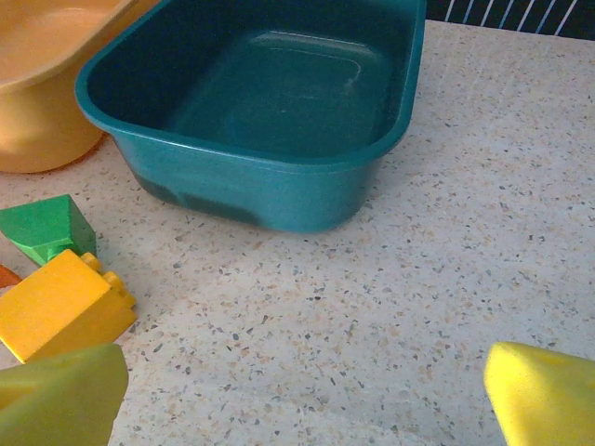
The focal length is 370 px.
If a waterline drawn on the image rose steadily from its bottom edge, which of the tilted green brick at pixel (43, 227) or the studded yellow brick at pixel (60, 301) would it reach last?
the tilted green brick
Looking at this photo's reflection in a mirror, which side of the picture is the studded yellow brick at pixel (60, 301) on, right or left?
right
After giving the photo a quarter turn to the right, is the gripper above or below the tilted green brick at pixel (43, 227)?
below
